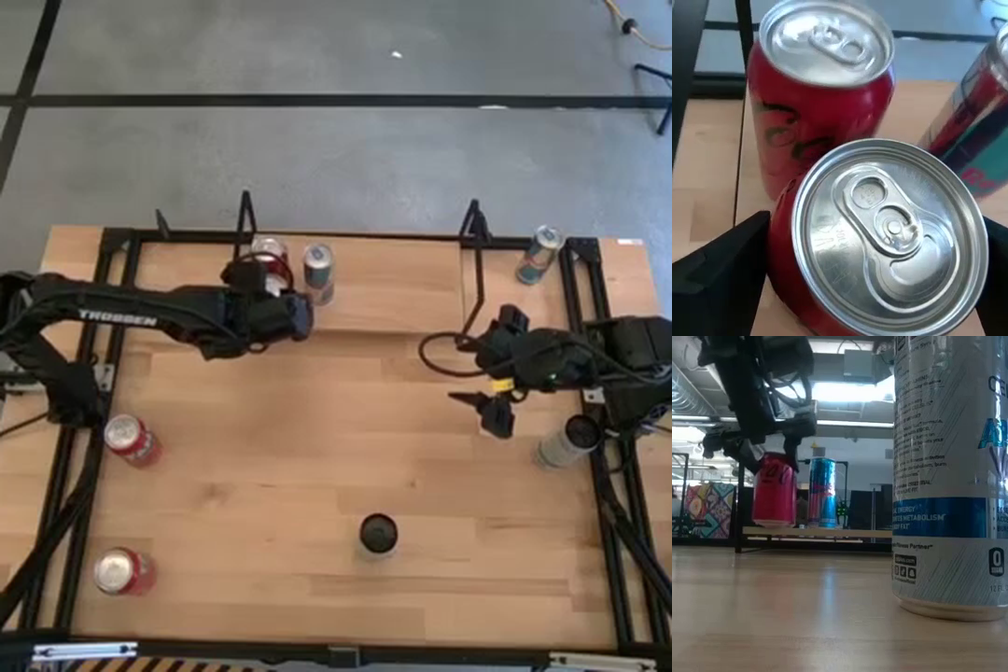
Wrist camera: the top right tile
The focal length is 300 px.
What depth does the camera see the surface at <860, 269> at? Answer: Approx. 73 millimetres.
Please tell me the depth of the surface at <842, 67> as seen from the camera. Answer: Approx. 111 millimetres.
What's the depth of the surface at <739, 283> in this frame? Answer: Approx. 78 millimetres.
How far away from the viewer does the surface at <718, 175> sit? Answer: Approx. 261 millimetres.
For the surface at <958, 55> and the surface at <815, 153>, which is farther from the camera? Answer: The surface at <958, 55>.
Check: the surface at <983, 244> nearer than 44 millimetres to camera? Write 1 for yes and 0 for no. Answer: 0
